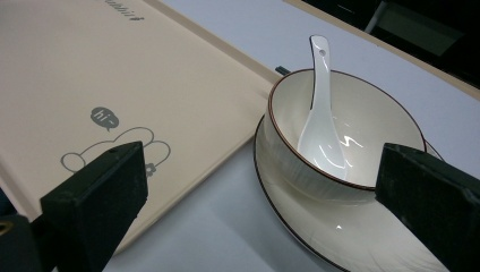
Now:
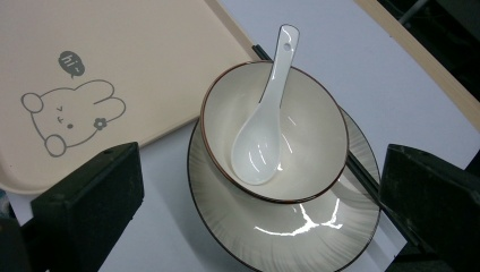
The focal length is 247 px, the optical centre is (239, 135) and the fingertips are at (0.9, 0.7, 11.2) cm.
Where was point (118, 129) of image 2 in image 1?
[169, 171]
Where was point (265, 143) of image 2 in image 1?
[327, 145]
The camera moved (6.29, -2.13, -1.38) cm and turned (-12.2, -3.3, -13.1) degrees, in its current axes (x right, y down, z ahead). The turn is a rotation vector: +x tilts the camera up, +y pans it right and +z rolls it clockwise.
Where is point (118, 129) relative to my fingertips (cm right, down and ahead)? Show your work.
In image 1: (169, 171)
Lens distortion: small
With the camera's turn undone = (169, 171) rotated by (12.2, 3.3, 13.1) degrees = (184, 104)
Parallax in x = 184 - 118 = 66 px
Pixels from centre = 184 - 239 = -55 px
Depth = (focal length × move right - pixels from centre × move ahead) / parallax = (247 × 6.29 - (-55) × (-1.38)) / 66 = (1553.63 - 75.9) / 66 = 1477.73 / 66 = 22.4 cm
Right of the camera = (x - centre x) × depth / focal length = (118 - 239) × 22.4 / 247 = -11.0 cm
Down from the camera = (y - centre y) × depth / focal length = (129 - 135) × 22.4 / 247 = -0.5 cm
Offset = (right, down, depth) - fingertips = (-11.0, -0.5, 22.4) - (0.9, 0.7, 11.2) = (-11.9, -1.2, 11.2) cm
Would the fingertips close on that exact spot? no
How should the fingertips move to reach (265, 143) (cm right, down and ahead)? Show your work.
In image 1: (327, 145)
Lens distortion: small
With the camera's turn undone = (327, 145) rotated by (12.2, 3.3, 13.1) degrees = (345, 114)
Parallax in x = 345 - 265 = 80 px
Pixels from centre = 345 - 239 = 106 px
Depth = (focal length × move right - pixels from centre × move ahead) / parallax = (247 × 6.29 - 106 × (-1.38)) / 80 = (1553.63 - (-146.28)) / 80 = 1699.91 / 80 = 21.2 cm
Right of the camera = (x - centre x) × depth / focal length = (265 - 239) × 21.2 / 247 = 2.2 cm
Down from the camera = (y - centre y) × depth / focal length = (143 - 135) × 21.2 / 247 = 0.7 cm
Offset = (right, down, depth) - fingertips = (2.2, 0.7, 21.2) - (0.9, 0.7, 11.2) = (1.3, 0.0, 10.0) cm
Would the fingertips close on that exact spot? no
